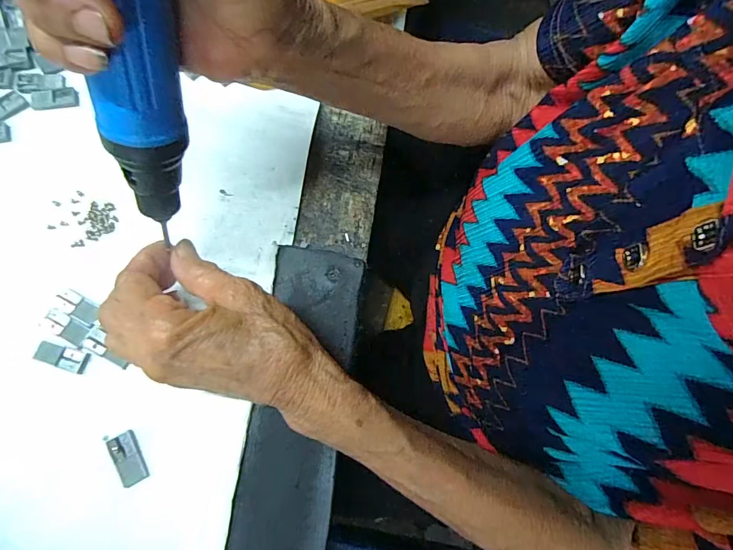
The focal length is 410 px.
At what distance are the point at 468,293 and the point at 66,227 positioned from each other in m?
0.271

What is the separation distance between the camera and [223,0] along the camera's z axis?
138 mm

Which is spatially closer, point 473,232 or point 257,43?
point 257,43

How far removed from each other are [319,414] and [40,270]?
0.654 feet

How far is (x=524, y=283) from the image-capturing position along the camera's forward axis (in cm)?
24.6

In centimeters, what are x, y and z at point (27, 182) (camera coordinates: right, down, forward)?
(-22.4, -6.1, 27.3)

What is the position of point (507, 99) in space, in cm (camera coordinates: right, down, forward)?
(9.4, -11.7, 27.6)

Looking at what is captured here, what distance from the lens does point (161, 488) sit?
0.226 m

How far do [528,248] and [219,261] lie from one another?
19.3 centimetres

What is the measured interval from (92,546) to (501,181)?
11.97 inches

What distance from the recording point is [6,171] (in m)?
0.275

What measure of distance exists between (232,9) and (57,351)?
0.214m

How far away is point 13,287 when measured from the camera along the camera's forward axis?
25.2 centimetres

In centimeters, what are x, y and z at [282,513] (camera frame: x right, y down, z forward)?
(-4.5, 12.8, 22.2)

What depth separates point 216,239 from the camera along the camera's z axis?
0.274 metres

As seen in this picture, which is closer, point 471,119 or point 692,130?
point 692,130

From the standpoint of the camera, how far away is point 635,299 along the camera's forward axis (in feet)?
0.592

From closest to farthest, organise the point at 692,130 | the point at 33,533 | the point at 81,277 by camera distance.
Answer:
1. the point at 692,130
2. the point at 33,533
3. the point at 81,277

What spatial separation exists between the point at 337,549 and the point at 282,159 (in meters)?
0.299

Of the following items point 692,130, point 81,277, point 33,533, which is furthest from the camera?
point 81,277

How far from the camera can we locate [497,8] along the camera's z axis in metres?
1.351

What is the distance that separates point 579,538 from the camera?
0.209 metres

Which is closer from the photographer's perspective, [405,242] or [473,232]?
[473,232]
